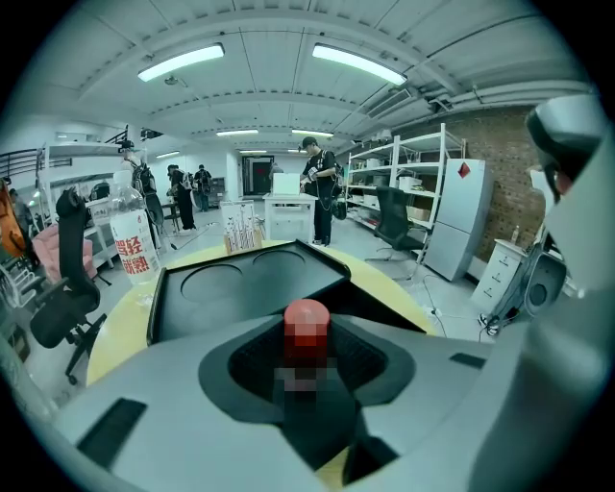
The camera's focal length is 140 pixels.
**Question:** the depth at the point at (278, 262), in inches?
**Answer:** Approx. 8.8 in

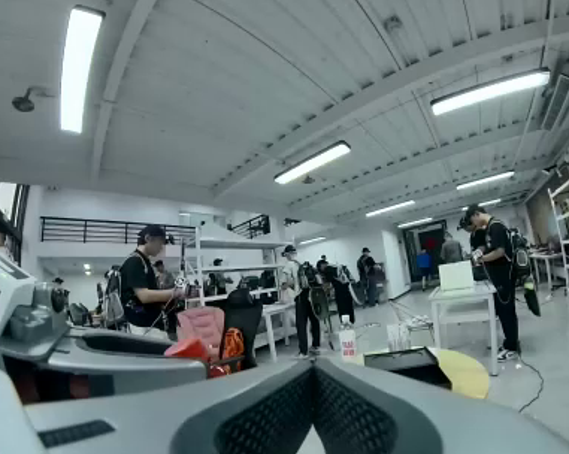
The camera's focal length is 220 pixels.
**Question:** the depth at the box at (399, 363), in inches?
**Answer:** Approx. 23.3 in

